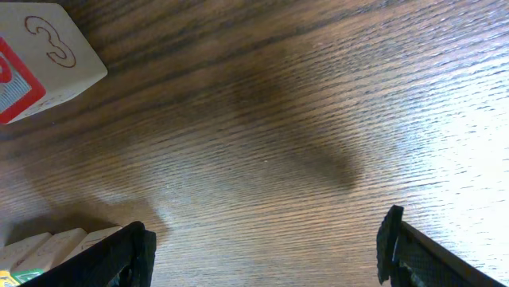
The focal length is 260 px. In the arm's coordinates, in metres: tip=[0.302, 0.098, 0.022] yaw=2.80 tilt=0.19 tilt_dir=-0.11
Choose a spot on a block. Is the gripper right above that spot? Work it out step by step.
Block: pixel (52, 66)
Spot straight below the gripper: (264, 185)
Gap right in the picture ≈ -0.073 m
Gap up in the picture ≈ 0.057 m
Picture right, in the arm's axes = (cos(yaw), sin(yaw)) = (cos(2.80), sin(2.80)) = (-0.942, 0.335)
Picture up, in the arm's axes = (-sin(yaw), cos(yaw)) = (-0.335, -0.942)
Move = gap right × picture right + gap up × picture up = -0.073 × (-0.942, 0.335) + 0.057 × (-0.335, -0.942) = (0.050, -0.078) m
Goal = tip + move = (0.302, 0.098) + (0.050, -0.078) = (0.352, 0.020) m
Distance to move = √(0.050² + (-0.078)²) = 0.093 m
Lined up (within 0.02 m)? 0.093 ≥ 0.02, so no
